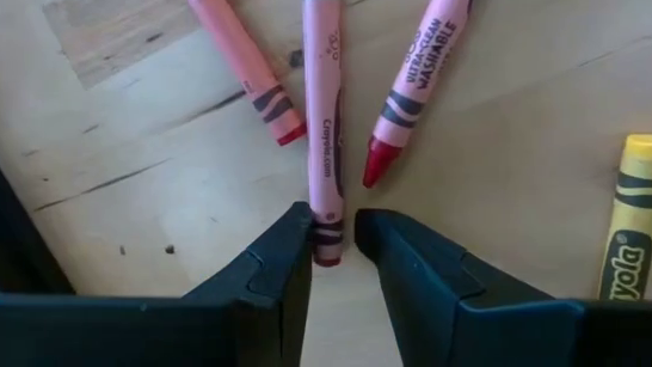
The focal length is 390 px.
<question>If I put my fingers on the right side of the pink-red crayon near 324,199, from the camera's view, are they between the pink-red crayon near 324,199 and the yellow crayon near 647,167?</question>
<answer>Yes.</answer>
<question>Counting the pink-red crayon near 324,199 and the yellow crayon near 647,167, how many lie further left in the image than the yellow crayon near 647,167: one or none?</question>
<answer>One.</answer>
